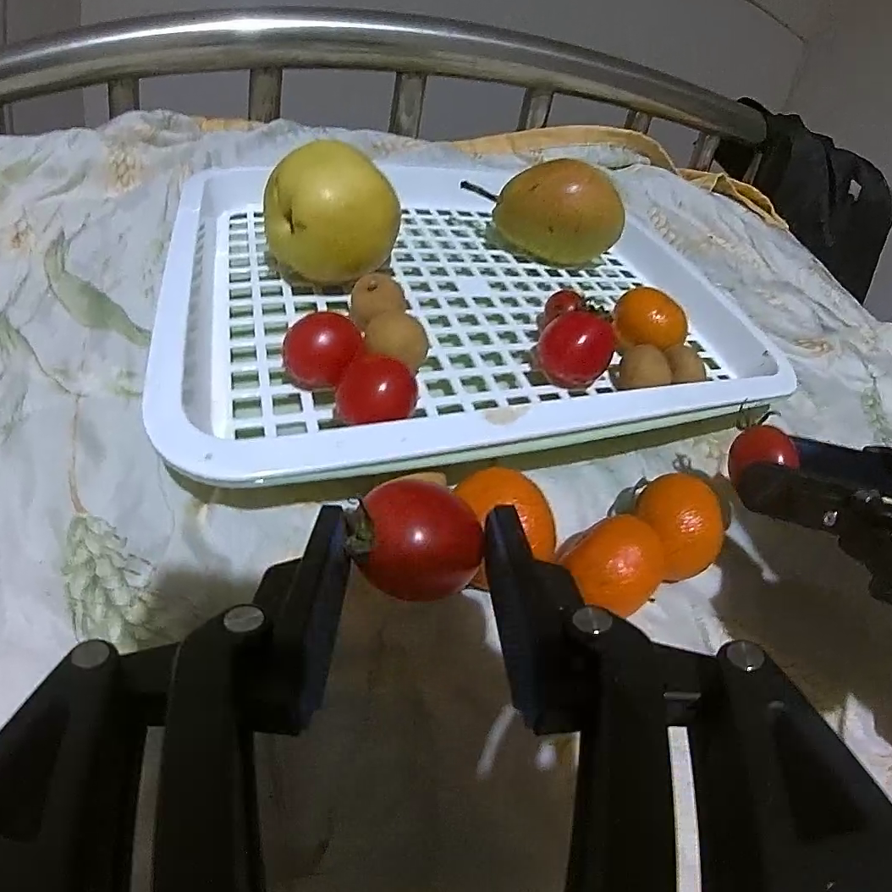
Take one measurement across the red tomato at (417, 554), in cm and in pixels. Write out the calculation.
True size ≈ 2.9 cm
Opposite edges: (417, 476), (417, 602)
Size in pixels = 602 − 476 = 126 px
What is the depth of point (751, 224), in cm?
48.7
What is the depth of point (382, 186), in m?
0.234
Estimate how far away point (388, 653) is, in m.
0.138
